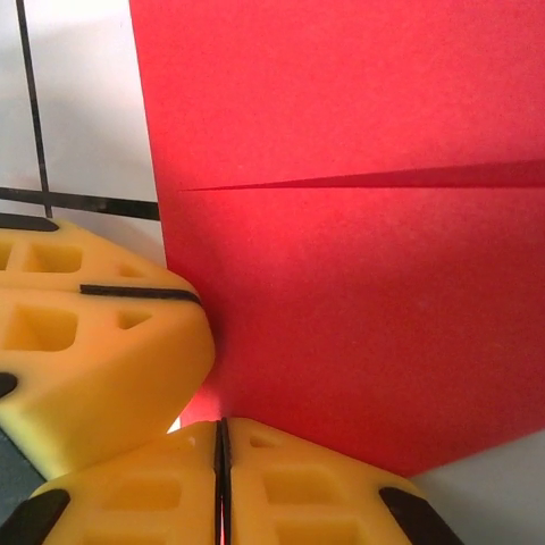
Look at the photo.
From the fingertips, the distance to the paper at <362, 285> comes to 4.8 cm.
